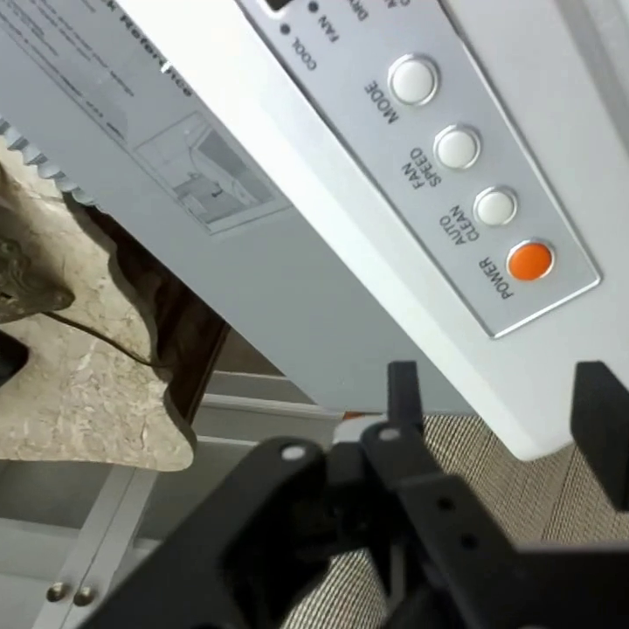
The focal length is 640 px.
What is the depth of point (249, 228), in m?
0.263
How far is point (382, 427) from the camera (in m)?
0.126
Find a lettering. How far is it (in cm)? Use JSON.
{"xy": [489, 267], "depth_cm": 23.0}
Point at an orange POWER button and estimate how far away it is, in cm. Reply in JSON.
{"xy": [532, 256], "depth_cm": 22.6}
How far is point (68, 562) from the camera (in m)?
1.265
